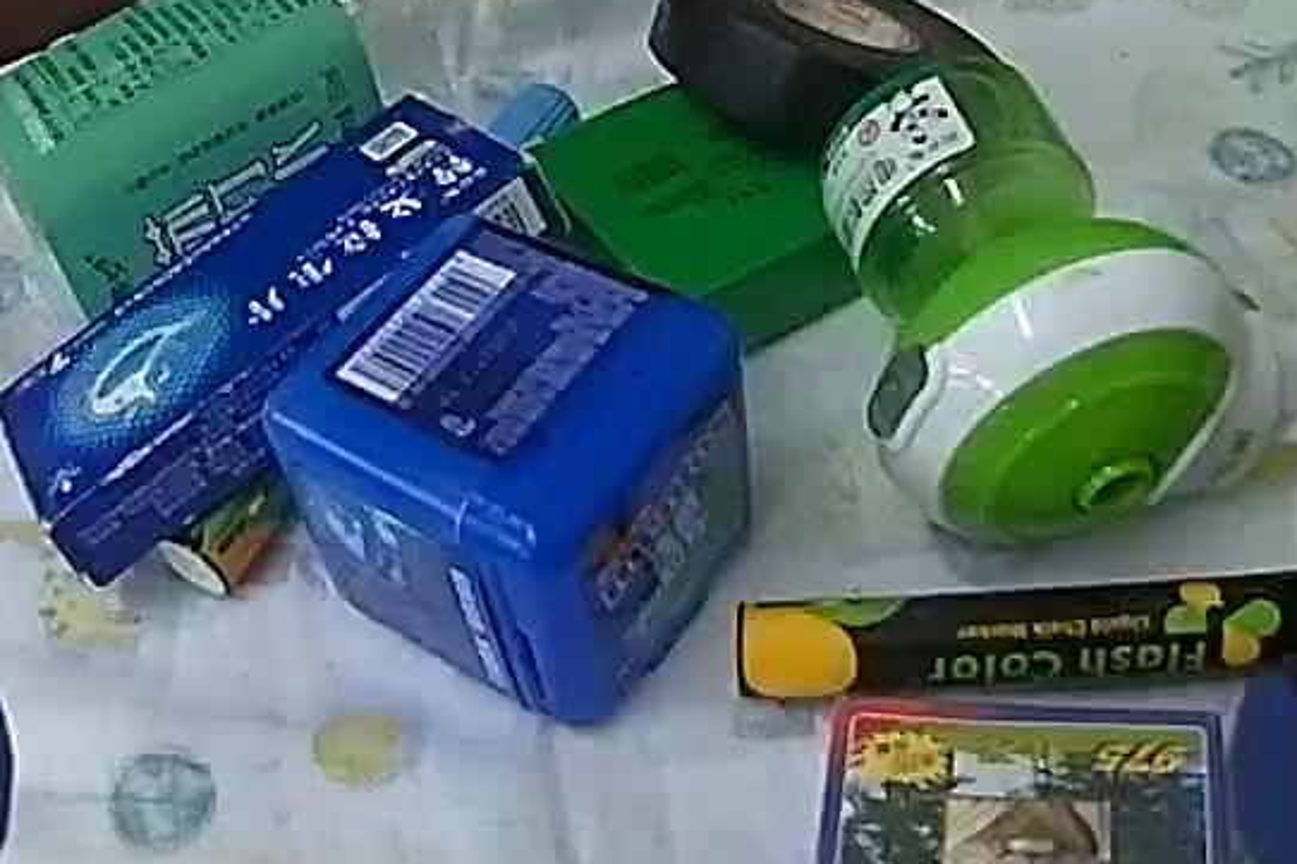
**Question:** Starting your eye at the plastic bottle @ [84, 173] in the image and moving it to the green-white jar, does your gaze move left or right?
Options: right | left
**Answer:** right

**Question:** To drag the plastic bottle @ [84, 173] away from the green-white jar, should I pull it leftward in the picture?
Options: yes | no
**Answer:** yes

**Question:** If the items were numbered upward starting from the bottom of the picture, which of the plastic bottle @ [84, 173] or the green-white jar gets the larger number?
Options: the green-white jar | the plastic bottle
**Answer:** the plastic bottle

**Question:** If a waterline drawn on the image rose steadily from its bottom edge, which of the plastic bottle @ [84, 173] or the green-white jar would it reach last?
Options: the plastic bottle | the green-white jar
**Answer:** the plastic bottle

